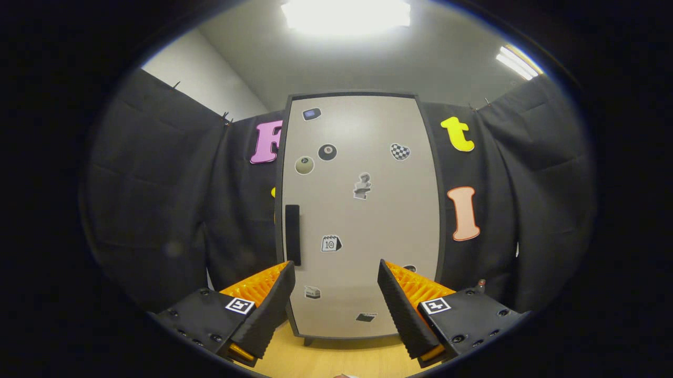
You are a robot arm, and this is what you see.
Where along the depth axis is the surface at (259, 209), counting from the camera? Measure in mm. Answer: ~796 millimetres
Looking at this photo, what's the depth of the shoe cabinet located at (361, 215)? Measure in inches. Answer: ~13.3 inches
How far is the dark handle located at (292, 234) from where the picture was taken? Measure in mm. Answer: ~330 millimetres
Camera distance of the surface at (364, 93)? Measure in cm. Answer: ~38.3 centimetres
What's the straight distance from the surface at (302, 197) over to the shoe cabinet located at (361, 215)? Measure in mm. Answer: ~129 millimetres
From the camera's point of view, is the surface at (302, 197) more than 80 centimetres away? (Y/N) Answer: N
